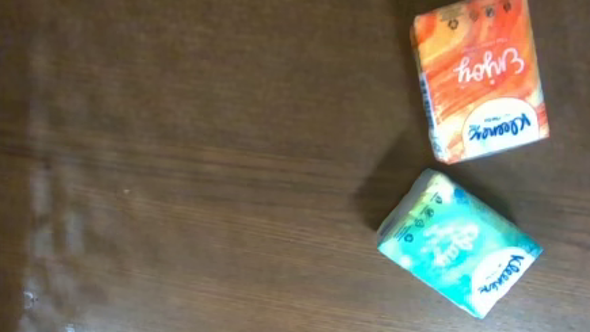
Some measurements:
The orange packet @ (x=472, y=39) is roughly 0.055 meters across.
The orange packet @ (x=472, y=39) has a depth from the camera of 0.210 meters.
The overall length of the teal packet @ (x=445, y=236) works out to 0.076 meters.
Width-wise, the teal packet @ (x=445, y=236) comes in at 0.052 meters.
